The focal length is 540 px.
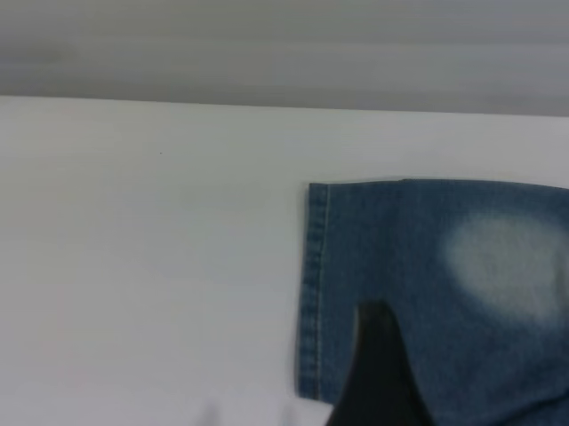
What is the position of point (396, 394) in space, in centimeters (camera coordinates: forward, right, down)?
(8.7, 1.7, 2.8)

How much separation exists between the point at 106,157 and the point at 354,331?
0.857 ft

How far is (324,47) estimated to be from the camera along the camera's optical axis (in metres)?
0.54

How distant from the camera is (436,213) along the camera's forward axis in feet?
1.59

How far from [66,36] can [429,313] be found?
1.346 ft

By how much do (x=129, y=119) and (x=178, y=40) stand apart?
0.09m

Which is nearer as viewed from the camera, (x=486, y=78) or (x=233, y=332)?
(x=233, y=332)

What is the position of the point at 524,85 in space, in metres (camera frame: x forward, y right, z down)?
(0.599, 0.254, -0.146)

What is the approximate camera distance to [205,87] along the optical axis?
0.57 metres

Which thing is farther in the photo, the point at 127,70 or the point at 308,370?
the point at 127,70

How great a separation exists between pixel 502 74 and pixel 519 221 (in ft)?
0.59

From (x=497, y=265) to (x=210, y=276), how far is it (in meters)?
0.25

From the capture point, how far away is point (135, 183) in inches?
18.66

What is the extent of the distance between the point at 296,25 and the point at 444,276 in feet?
0.87

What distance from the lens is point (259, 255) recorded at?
45.7 centimetres

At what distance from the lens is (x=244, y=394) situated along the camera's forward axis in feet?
1.33

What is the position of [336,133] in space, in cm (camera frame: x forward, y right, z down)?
(52.4, 4.5, -8.3)

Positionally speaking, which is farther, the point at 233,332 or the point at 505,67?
the point at 505,67

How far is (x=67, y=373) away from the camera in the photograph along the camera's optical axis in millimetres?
395

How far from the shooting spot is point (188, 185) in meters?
0.48

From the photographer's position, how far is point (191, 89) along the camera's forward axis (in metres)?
0.57
